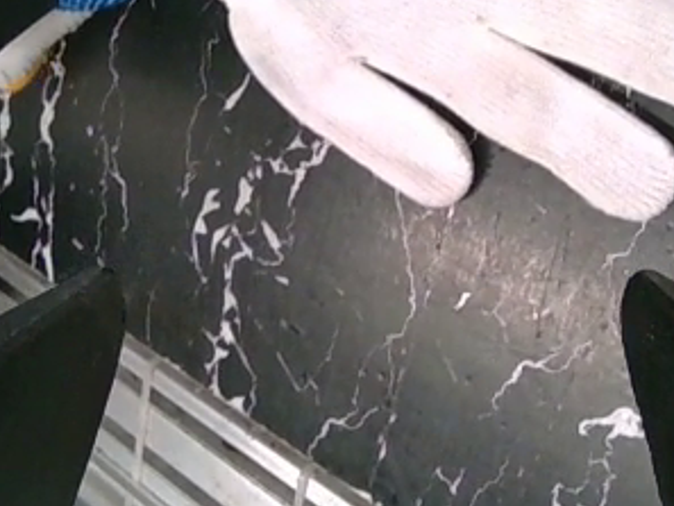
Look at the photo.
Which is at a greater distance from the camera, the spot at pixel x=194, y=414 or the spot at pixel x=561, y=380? spot at pixel x=194, y=414
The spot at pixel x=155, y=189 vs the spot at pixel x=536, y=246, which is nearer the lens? spot at pixel x=536, y=246
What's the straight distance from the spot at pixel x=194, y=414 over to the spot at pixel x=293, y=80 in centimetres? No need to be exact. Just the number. 16
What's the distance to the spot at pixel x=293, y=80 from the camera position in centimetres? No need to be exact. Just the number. 31
